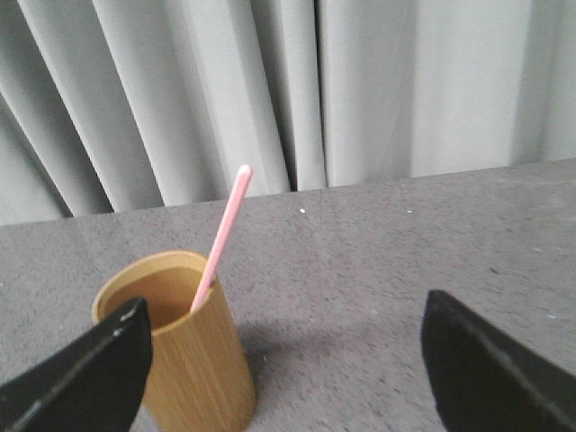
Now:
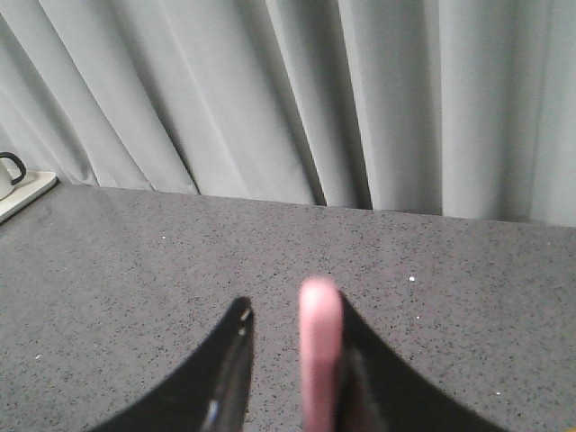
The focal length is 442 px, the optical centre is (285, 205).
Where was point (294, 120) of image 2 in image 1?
[27, 146]
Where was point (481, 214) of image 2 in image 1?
[189, 201]
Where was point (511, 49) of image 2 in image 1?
[170, 80]
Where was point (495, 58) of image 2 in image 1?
[159, 87]
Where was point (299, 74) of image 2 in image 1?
[19, 106]
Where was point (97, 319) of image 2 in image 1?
out of view
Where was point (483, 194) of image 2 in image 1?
[185, 186]
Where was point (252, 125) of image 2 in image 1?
out of view
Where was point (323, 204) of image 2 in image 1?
[71, 217]
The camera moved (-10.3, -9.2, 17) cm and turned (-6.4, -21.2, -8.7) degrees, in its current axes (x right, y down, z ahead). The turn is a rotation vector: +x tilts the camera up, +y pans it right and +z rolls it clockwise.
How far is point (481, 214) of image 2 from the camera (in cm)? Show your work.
Match in image 1: (189, 201)
Lens distortion: small
With the camera's turn undone = (189, 201) rotated by (6.4, 21.2, 8.7) degrees = (360, 149)
Shift in x = 360 - 481 = -121 px
Pixels from centre = 360 - 285 = 75 px
Depth = (focal length * move right - pixels from centre * move ahead) / shift = (442 * (-10.3) - 75 * 17) / (-121) = (-4552.6 - 1275) / (-121) = -5827.6 / (-121) = 48.2 cm
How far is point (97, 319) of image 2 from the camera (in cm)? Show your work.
Match in image 1: out of view, so can't triangulate
Depth by eye: about 50.4 cm
